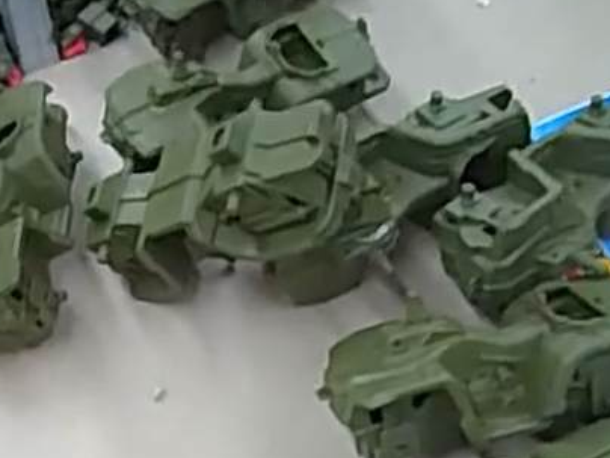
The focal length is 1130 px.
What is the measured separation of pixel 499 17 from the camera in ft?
2.879

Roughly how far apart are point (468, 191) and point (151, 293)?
0.195 m

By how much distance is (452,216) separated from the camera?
64.7 cm

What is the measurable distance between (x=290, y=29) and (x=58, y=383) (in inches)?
11.13

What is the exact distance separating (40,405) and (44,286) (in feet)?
0.228

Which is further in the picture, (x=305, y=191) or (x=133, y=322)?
(x=133, y=322)

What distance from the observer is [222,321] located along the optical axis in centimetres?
68.0

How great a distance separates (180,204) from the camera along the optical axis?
62.5 centimetres

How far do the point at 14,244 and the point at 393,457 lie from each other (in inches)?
9.18

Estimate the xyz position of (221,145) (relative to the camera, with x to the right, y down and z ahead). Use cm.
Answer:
(-4.4, -4.3, 58.7)

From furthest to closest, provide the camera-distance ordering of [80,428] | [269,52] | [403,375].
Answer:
1. [269,52]
2. [80,428]
3. [403,375]

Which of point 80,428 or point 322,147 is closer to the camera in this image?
point 322,147

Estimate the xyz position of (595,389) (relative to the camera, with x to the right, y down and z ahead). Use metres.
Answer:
(0.149, 0.083, 0.596)

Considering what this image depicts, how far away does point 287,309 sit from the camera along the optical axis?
68.0 centimetres

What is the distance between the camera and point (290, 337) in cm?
66.1

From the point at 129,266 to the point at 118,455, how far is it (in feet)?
0.380

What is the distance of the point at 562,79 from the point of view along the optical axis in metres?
0.829

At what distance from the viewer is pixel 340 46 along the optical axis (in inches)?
28.86

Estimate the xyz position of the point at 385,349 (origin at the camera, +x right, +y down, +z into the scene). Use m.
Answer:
(0.041, 0.062, 0.580)

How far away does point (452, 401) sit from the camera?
557 millimetres

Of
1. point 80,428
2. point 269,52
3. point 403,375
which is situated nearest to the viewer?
point 403,375

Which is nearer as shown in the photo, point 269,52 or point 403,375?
point 403,375

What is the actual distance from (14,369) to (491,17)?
17.86 inches
